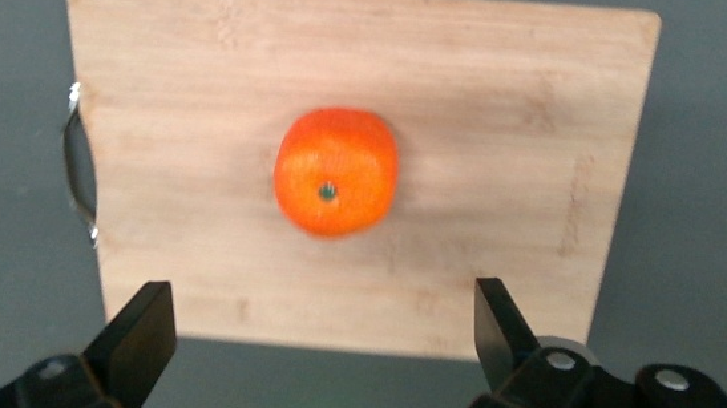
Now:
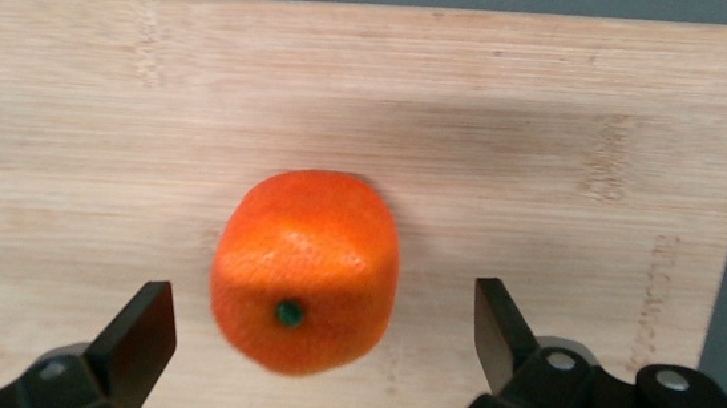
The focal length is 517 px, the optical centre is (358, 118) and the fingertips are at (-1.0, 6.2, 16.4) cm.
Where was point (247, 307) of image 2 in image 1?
[300, 188]
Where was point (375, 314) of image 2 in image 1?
[382, 196]
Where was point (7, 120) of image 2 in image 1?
[124, 72]
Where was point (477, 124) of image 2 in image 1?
[453, 77]
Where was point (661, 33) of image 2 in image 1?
[578, 14]
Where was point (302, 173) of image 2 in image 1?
[331, 109]
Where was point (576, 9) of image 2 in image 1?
out of view
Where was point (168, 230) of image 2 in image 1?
[235, 152]
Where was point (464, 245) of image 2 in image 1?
[444, 163]
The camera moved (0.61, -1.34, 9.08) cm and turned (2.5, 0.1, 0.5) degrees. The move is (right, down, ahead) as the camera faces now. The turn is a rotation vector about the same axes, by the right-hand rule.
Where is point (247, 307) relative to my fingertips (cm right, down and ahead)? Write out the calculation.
Same point in image 1: (300, 188)
Lens distortion: small
Without the rotation = (300, 188) rotated by (-2.5, -0.1, -0.5) degrees = (299, 212)
Shift in y = 212 - 307 = -95 px
Pixels from centre = 212 - 118 = 94 px
Depth = (focal length * move down - pixels from centre * move ahead) / shift = (517 * (-1.34) - 94 * 9.08) / (-95) = (-692.78 - 853.52) / (-95) = -1546.3 / (-95) = 16.3 cm
Right of the camera = (x - centre x) * depth / focal length = (247 - 358) * 16.3 / 517 = -3.5 cm
Down from the camera = (y - centre y) * depth / focal length = (307 - 118) * 16.3 / 517 = 6.0 cm
From the fingertips = (right, down, depth) - fingertips = (-3.5, 6.0, 16.3) - (-1.0, 6.2, 16.4) = (-2.5, -0.2, -0.1) cm
Between the fingers? maybe
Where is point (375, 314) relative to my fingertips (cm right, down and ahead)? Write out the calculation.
Same point in image 1: (382, 196)
Lens distortion: small
Without the rotation = (382, 196) rotated by (-2.5, -0.1, -0.5) degrees = (382, 219)
Shift in y = 219 - 314 = -95 px
Pixels from centre = 219 - 118 = 101 px
Depth = (focal length * move down - pixels from centre * move ahead) / shift = (517 * (-1.34) - 101 * 9.08) / (-95) = (-692.78 - 917.08) / (-95) = -1609.86 / (-95) = 16.9 cm
Right of the camera = (x - centre x) * depth / focal length = (375 - 358) * 16.9 / 517 = 0.6 cm
Down from the camera = (y - centre y) * depth / focal length = (314 - 118) * 16.9 / 517 = 6.4 cm
From the fingertips = (right, down, depth) - fingertips = (0.6, 6.4, 16.9) - (-1.0, 6.2, 16.4) = (1.6, 0.2, 0.5) cm
Between the fingers? yes
